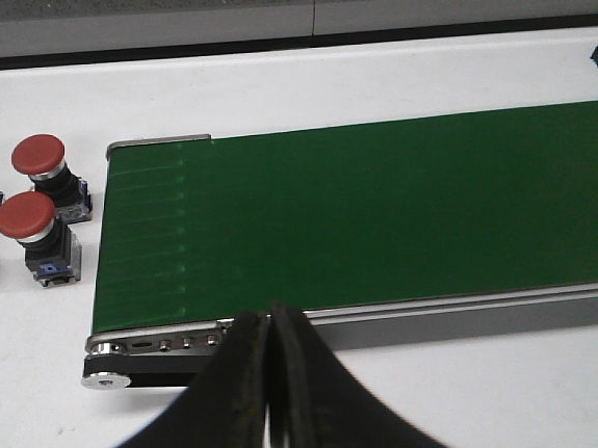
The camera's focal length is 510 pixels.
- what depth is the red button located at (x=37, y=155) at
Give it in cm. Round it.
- That's 38 centimeters.
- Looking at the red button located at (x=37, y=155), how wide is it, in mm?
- Looks like 37 millimeters.
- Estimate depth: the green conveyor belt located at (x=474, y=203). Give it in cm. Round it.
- The depth is 35 centimeters.
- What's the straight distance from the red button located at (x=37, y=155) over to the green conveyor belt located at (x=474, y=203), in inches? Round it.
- Around 12 inches.
